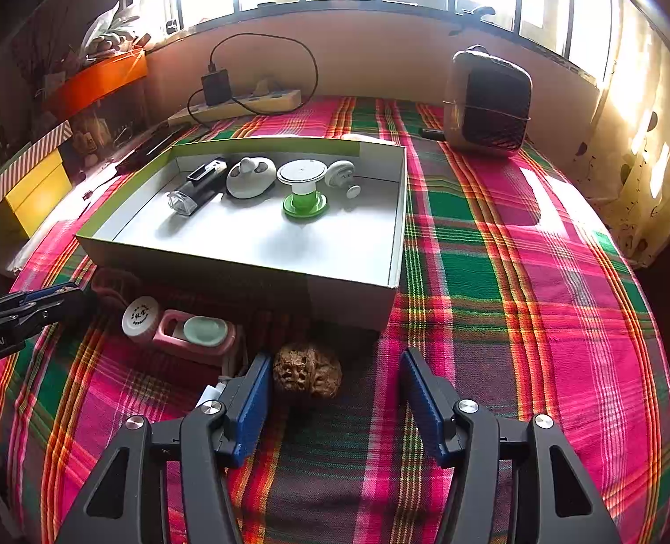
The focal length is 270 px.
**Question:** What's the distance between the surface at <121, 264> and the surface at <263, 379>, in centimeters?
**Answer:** 14.4 cm.

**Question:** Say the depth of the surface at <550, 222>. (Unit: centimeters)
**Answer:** 20.2 cm.

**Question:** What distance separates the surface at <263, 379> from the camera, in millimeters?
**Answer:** 94 mm.

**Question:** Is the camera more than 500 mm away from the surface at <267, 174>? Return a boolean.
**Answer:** False

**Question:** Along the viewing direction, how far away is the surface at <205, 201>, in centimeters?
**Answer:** 20.9 cm.

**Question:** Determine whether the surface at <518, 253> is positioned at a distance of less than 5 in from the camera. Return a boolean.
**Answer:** False

